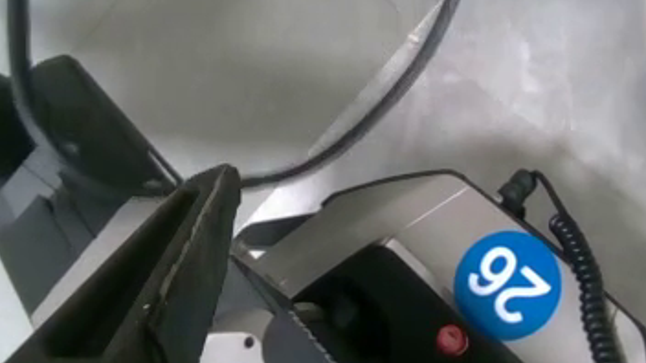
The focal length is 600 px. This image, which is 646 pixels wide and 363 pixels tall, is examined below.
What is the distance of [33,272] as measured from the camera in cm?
46.8

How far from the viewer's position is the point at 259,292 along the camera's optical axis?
0.410 m

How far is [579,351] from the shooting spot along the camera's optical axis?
17.92 inches

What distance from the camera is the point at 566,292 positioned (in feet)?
1.560

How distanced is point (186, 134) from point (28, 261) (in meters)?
0.405

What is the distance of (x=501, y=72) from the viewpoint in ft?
2.765

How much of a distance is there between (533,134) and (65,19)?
22.64 inches

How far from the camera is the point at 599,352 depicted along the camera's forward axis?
0.437m

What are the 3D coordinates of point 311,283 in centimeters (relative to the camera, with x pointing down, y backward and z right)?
(10.4, -62.0, -1.0)

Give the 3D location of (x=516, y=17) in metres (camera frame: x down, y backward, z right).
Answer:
(-0.244, -0.855, 0.287)

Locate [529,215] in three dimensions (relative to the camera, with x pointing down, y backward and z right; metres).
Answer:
(0.034, -0.576, 0.208)

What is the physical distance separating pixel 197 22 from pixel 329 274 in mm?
359

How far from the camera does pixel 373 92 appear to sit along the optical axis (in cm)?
95.8

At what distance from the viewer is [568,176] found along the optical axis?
74.6cm

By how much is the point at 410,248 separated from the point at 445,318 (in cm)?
7.7

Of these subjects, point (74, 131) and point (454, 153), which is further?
point (454, 153)

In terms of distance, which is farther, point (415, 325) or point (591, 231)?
point (591, 231)

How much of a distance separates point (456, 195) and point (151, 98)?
0.426 m

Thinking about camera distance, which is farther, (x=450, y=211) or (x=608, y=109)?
(x=608, y=109)

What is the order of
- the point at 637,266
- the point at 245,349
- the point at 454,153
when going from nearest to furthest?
the point at 245,349 < the point at 637,266 < the point at 454,153

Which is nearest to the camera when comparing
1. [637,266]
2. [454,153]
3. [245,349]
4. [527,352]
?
[245,349]

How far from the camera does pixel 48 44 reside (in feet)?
2.282
